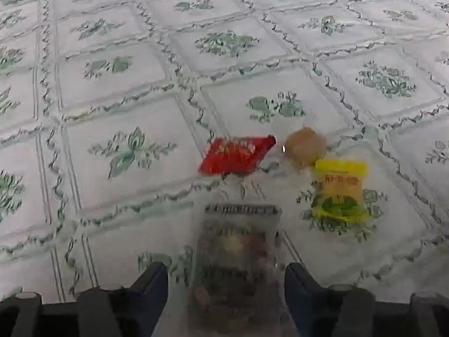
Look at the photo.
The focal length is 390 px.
Tell me how far into the scene the floral tablecloth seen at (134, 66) sits, measured from the camera.
A) 1.22 metres
B) 0.76 metres
C) 0.29 metres
D) 0.47 metres

C

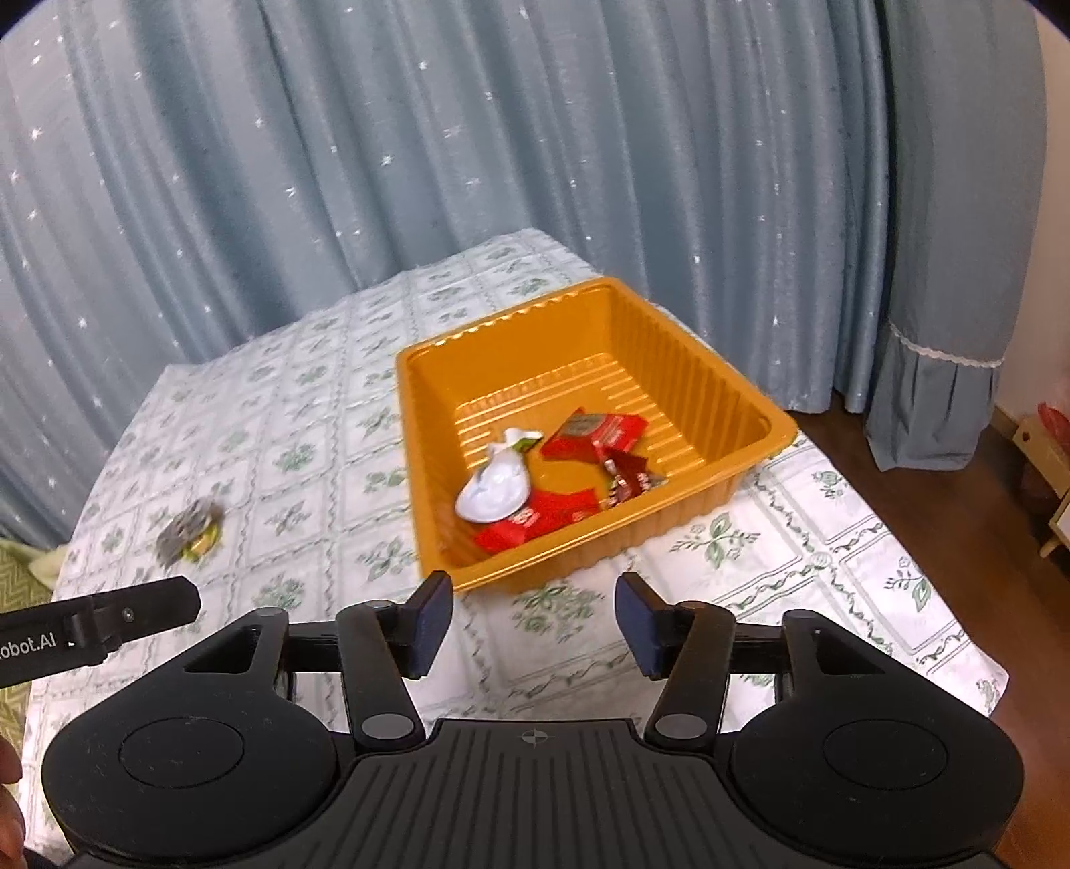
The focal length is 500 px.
Tell me how far into the scene the orange tray sits, measured from the camera.
A) 0.10 metres
B) 0.26 metres
C) 0.16 metres
D) 0.06 metres

B

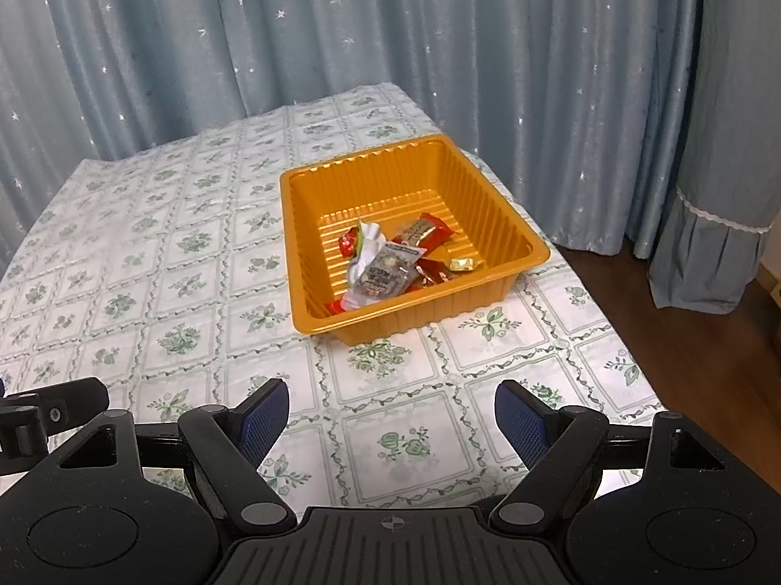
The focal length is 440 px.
Tell me how far into the scene the orange tray sits, measured from the camera.
A) 0.57 metres
B) 0.38 metres
C) 0.26 metres

B

